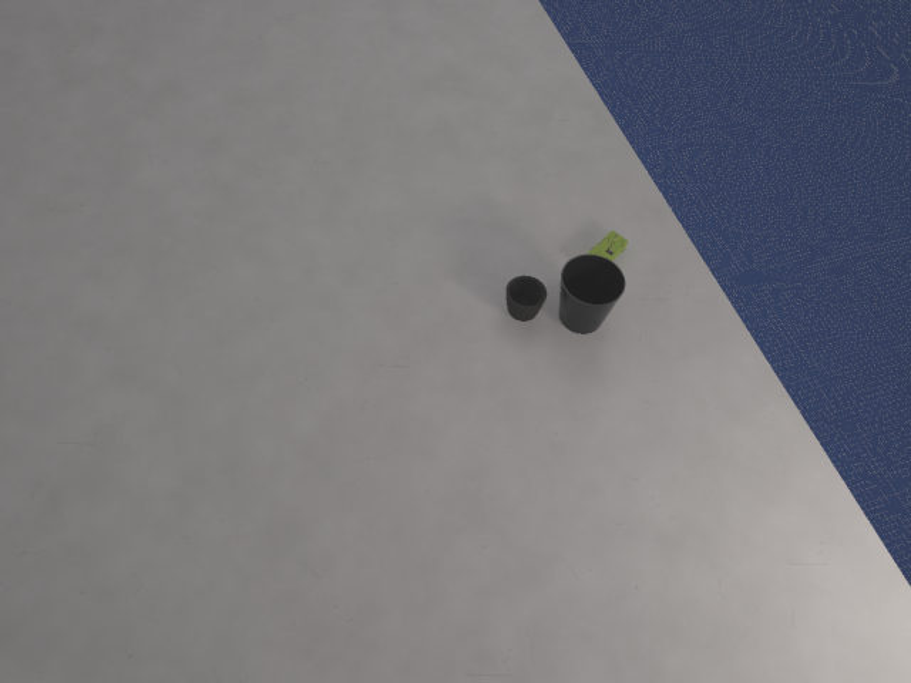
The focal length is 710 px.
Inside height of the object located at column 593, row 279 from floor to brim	72 mm
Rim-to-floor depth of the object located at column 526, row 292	35 mm
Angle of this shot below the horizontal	57 deg
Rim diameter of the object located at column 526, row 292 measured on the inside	44 mm
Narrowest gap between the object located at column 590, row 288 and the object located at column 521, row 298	16 mm
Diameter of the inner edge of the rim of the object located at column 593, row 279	77 mm
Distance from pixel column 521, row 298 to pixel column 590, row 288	92 mm
